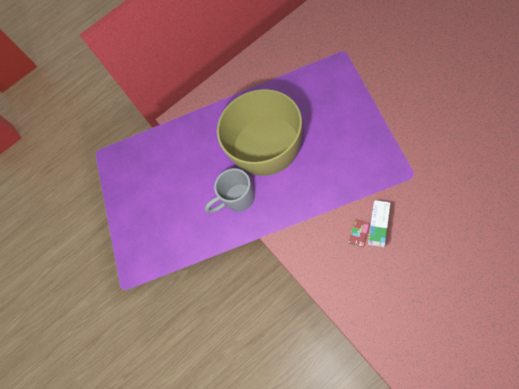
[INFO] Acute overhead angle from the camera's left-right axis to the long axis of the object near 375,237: 77 degrees
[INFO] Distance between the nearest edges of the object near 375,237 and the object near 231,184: 25.0 centimeters
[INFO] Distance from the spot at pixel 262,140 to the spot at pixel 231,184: 13.0 centimeters
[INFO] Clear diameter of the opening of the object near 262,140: 17.5 centimeters
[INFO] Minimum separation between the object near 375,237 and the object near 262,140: 19.3 centimeters
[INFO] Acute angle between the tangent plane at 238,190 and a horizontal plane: 1 degree
